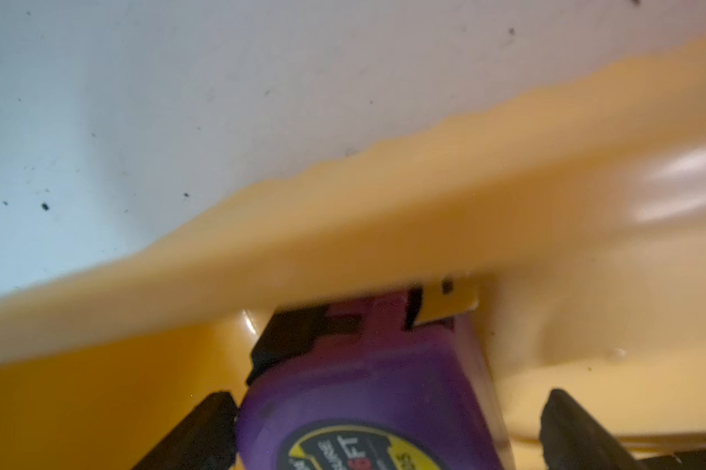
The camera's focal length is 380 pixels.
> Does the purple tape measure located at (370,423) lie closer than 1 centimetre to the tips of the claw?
No.
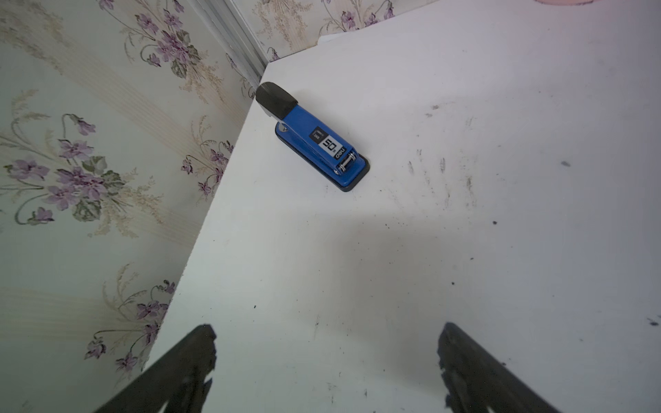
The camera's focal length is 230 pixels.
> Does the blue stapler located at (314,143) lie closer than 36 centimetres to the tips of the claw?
Yes.
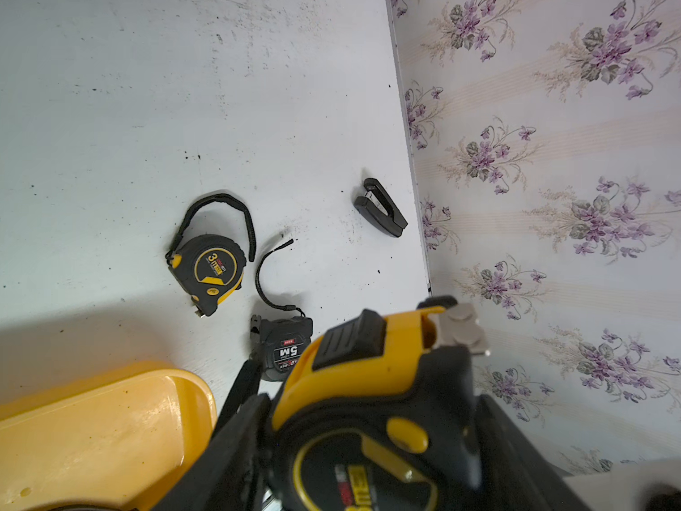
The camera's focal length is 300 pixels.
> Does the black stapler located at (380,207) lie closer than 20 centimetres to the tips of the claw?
No.
